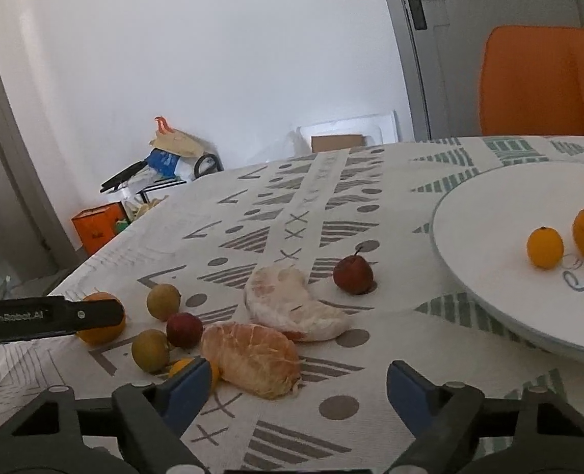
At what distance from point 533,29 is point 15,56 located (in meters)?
2.856

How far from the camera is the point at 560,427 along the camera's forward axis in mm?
63

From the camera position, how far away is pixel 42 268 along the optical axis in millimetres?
2488

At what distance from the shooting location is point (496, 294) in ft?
0.596

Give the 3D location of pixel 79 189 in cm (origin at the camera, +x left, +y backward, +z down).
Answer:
(153.3, -244.9, -37.5)

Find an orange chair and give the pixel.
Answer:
(583, 86)

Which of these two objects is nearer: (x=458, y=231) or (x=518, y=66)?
(x=458, y=231)

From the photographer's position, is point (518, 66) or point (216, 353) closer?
point (216, 353)

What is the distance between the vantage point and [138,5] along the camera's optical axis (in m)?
1.662

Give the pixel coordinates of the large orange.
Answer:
[104,333]

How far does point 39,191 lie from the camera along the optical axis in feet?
7.359

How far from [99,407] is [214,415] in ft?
0.378

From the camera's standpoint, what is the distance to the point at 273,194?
0.438m

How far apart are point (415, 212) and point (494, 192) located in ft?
0.236

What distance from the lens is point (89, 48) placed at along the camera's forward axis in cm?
186.0

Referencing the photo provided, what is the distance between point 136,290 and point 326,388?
0.210m

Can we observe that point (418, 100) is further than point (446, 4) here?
Yes

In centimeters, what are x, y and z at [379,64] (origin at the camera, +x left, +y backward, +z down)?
(-37.7, -151.9, -76.3)

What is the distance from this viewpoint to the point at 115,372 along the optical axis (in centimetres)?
23.0

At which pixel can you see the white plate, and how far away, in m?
(491,244), 0.221 m
